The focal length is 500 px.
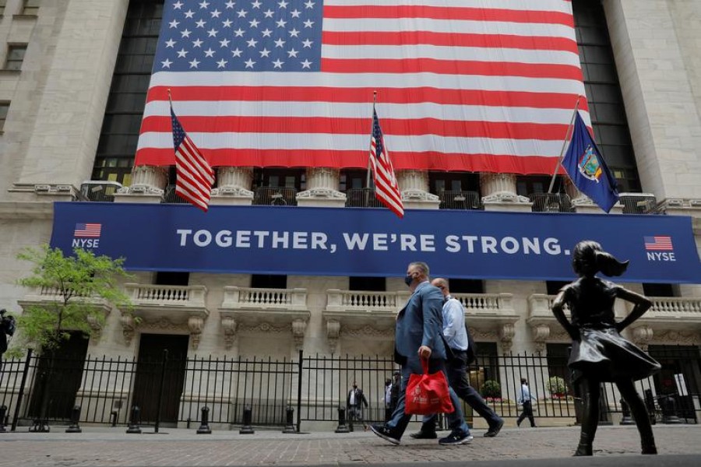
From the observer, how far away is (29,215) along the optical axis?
23.5 meters

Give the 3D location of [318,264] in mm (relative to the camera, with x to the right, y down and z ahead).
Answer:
(-1372, 1306, 21391)

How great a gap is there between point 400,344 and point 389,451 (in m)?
1.35

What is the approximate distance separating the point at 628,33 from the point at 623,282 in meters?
15.4

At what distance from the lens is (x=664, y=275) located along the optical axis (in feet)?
70.8

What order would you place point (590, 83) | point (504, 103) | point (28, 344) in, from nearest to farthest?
point (28, 344) < point (504, 103) < point (590, 83)

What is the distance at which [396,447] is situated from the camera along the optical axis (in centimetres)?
548

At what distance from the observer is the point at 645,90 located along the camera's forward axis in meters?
26.8

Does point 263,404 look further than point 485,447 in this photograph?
Yes

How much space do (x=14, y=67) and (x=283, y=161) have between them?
1763 cm

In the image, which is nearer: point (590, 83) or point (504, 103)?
point (504, 103)

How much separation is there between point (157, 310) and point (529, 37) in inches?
862

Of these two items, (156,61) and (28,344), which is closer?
(28,344)

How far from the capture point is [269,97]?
2395 centimetres

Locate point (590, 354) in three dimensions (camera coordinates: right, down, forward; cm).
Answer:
(193, 98, 406)

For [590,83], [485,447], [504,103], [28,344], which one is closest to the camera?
[485,447]

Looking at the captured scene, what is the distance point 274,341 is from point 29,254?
11.0 m

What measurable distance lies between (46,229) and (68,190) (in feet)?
6.86

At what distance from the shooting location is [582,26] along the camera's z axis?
31.5m

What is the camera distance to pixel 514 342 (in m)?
21.5

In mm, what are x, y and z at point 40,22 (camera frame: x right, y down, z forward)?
(-17601, -11977, 28641)

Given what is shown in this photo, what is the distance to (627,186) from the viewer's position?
27297 millimetres

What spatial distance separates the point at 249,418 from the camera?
40.1 feet
